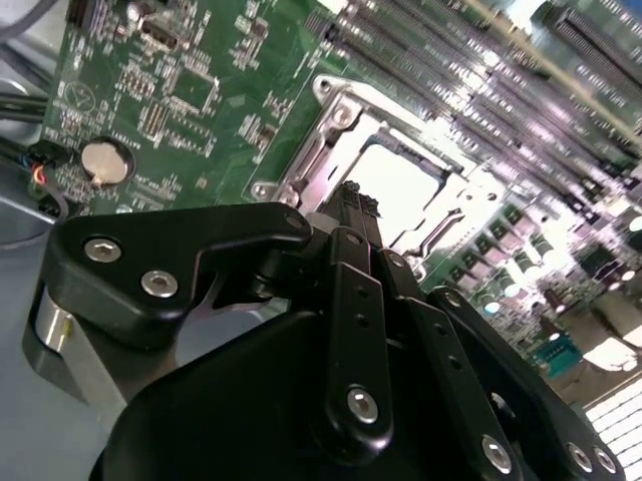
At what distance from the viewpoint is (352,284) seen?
9.3 centimetres

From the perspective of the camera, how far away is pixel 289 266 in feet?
0.35

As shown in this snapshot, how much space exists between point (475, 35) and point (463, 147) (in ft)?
0.15

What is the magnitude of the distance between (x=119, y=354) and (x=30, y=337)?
2.5cm

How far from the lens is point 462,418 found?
0.223 ft

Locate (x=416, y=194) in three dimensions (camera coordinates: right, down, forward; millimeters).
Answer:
(44, -20, 181)

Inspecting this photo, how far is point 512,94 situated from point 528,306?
124 millimetres

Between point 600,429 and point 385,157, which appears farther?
point 600,429

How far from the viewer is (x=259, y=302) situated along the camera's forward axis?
4.27 inches

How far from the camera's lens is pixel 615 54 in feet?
0.48

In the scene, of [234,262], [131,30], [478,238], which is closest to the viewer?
[234,262]

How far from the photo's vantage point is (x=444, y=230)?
194 mm

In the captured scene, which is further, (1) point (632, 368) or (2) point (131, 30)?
(1) point (632, 368)

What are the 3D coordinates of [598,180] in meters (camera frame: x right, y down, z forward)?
(0.124, -0.026, 0.175)

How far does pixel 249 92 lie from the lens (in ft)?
0.54

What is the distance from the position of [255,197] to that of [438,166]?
86mm

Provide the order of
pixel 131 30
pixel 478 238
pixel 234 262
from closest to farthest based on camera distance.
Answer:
pixel 234 262 < pixel 131 30 < pixel 478 238

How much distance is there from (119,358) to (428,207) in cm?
14.9

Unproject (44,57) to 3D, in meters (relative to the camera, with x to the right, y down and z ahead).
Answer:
(-0.120, -0.079, 0.172)

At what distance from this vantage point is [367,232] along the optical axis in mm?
132

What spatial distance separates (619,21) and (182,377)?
0.19m

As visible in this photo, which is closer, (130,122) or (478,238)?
(130,122)

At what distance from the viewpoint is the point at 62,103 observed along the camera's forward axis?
0.550 feet
